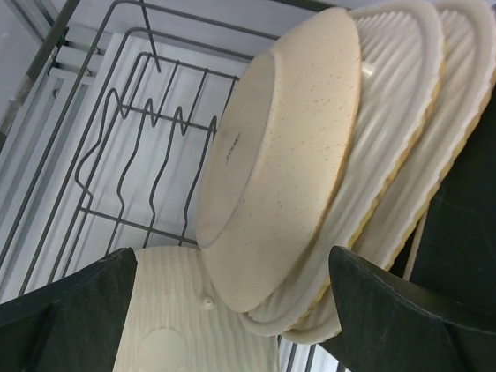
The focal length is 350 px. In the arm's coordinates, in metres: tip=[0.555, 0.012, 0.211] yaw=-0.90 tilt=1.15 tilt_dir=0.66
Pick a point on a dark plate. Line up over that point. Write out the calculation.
Dark plate: pixel (471, 220)
Where the gripper would land: (228, 269)
Error right in the picture ≈ 0.092 m
Error up in the picture ≈ 0.011 m
Picture right, in the arm's axes = (cos(yaw), sin(yaw)) = (cos(-0.90), sin(-0.90)) = (0.622, -0.783)
Picture up, in the arm's axes = (-sin(yaw), cos(yaw)) = (0.783, 0.622)
Move = error right * picture right + error up * picture up = 0.092 * (0.622, -0.783) + 0.011 * (0.783, 0.622) = (0.066, -0.065) m
New position = tip + move = (0.555, 0.012) + (0.066, -0.065) = (0.621, -0.053) m
Length of the move = sqrt(0.066^2 + (-0.065)^2) = 0.093 m
Lined up before moving (within 0.02 m)? 0.093 >= 0.02, so no
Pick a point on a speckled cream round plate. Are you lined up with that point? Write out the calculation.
Speckled cream round plate: pixel (286, 150)
Where the gripper would land: (228, 269)
Error right in the picture ≈ 0.025 m
Error up in the picture ≈ 0.051 m
Picture right, in the arm's axes = (cos(yaw), sin(yaw)) = (cos(-0.90), sin(-0.90)) = (0.622, -0.783)
Picture up, in the arm's axes = (-sin(yaw), cos(yaw)) = (0.783, 0.622)
Move = error right * picture right + error up * picture up = 0.025 * (0.622, -0.783) + 0.051 * (0.783, 0.622) = (0.055, 0.012) m
New position = tip + move = (0.555, 0.012) + (0.055, 0.012) = (0.610, 0.024) m
Length of the move = sqrt(0.055^2 + 0.012^2) = 0.056 m
Lined up (within 0.02 m)? 0.056 >= 0.02, so no
